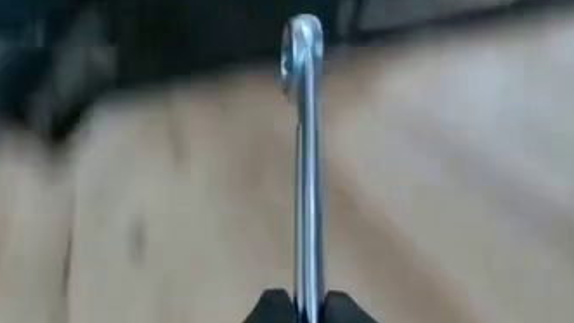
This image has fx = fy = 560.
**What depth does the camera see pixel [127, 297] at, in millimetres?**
264 mm

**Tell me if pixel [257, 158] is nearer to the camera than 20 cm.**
No

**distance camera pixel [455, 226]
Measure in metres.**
0.291 m

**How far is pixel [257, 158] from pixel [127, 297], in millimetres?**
149 mm

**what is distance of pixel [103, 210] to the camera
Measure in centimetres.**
34.4 cm

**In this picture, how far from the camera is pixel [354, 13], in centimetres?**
64.9 cm

